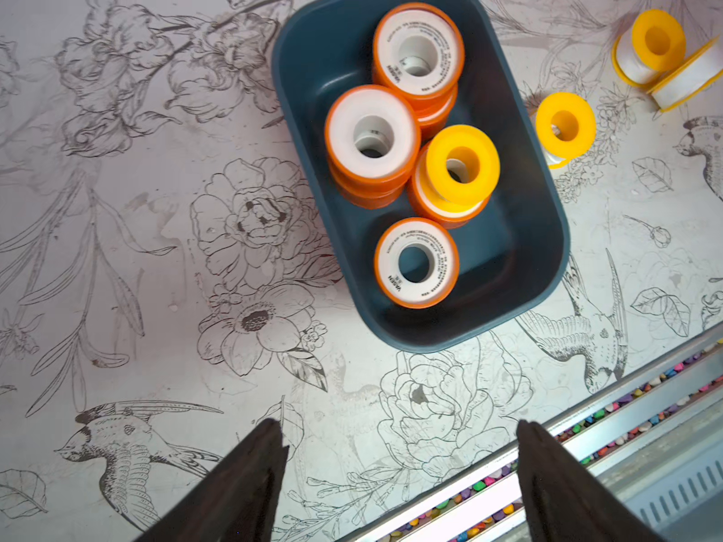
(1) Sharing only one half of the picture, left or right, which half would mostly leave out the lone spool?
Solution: left
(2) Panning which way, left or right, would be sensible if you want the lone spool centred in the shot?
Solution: right
